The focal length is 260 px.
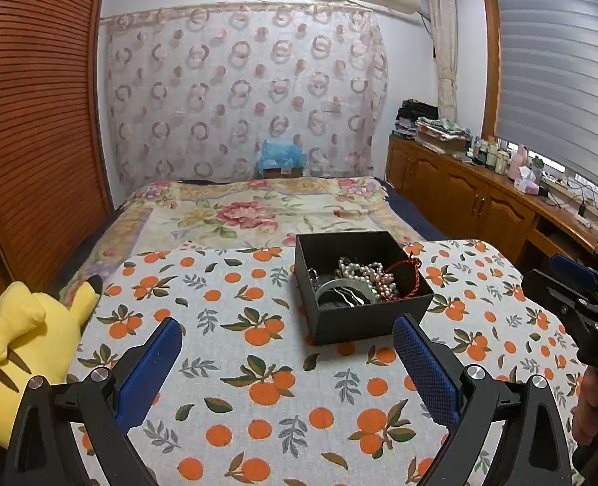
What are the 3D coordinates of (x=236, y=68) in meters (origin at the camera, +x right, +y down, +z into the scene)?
(-0.462, -1.329, 1.642)

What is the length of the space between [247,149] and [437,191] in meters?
1.49

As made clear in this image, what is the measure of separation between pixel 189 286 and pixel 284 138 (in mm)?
1933

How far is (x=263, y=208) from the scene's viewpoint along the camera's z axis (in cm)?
120.1

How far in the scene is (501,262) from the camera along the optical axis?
0.40m

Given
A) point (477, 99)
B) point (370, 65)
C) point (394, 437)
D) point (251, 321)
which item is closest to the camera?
point (394, 437)

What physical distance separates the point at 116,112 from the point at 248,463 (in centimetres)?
233.3

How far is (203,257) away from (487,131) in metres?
2.14

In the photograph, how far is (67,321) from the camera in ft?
1.29

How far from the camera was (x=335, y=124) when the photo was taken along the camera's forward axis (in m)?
2.01

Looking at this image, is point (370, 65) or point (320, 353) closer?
point (320, 353)

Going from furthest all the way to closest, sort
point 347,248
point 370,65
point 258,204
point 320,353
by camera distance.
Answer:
point 370,65 > point 258,204 > point 347,248 > point 320,353

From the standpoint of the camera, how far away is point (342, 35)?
1.61 metres

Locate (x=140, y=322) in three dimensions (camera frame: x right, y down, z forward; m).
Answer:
(-0.184, 0.093, 0.256)

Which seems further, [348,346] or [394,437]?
[348,346]

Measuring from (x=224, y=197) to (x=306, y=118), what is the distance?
1.12m

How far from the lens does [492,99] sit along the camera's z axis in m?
1.36

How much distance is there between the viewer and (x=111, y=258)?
2.246ft

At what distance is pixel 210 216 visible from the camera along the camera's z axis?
3.642 feet

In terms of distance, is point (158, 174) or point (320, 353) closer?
point (320, 353)

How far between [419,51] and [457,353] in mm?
2548

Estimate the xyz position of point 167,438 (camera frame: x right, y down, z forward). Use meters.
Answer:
(-0.108, 0.164, 0.154)

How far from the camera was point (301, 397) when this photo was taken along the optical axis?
0.21 meters
